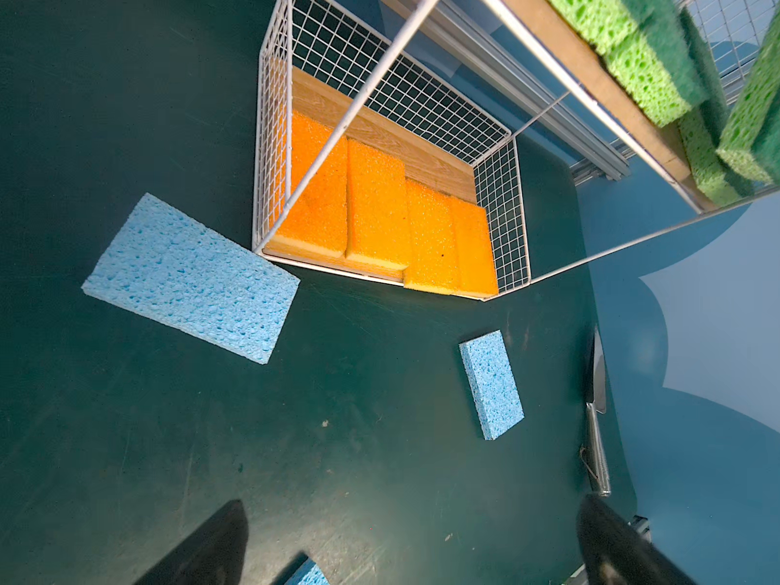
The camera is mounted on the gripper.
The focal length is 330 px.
claw alignment to the blue sponge at (173, 273): Left: 16.9cm, up: 0.7cm
L/R offset from the fingertips to the green sponge at (723, 185): Right: 19.9cm
the green sponge at (723, 185) distance to camera: 21.2cm
the blue sponge at (173, 273) ahead of fingertips along the gripper's pointing direction: 15.5cm
tool-frame up/down offset to the green sponge at (723, 185): Up: 6.1cm
